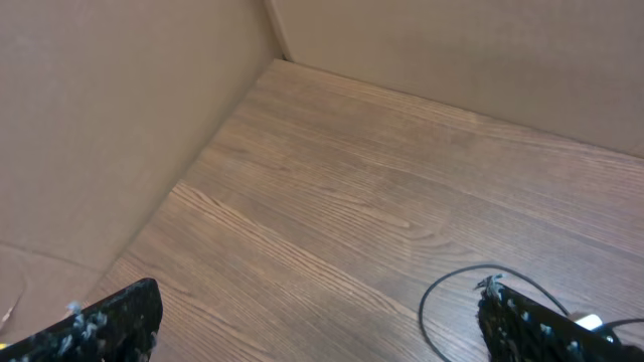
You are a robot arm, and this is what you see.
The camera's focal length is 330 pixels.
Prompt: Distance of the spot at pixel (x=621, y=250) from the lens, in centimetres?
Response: 45.9 centimetres

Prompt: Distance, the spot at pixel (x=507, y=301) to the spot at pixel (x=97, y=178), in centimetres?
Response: 65.3 centimetres

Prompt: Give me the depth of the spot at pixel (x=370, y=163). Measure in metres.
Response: 0.617 metres

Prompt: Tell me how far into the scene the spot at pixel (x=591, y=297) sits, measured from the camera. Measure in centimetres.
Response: 44.1 centimetres

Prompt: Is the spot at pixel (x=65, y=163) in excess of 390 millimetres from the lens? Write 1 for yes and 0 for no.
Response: 1

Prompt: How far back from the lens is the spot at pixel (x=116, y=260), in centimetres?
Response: 64.3 centimetres

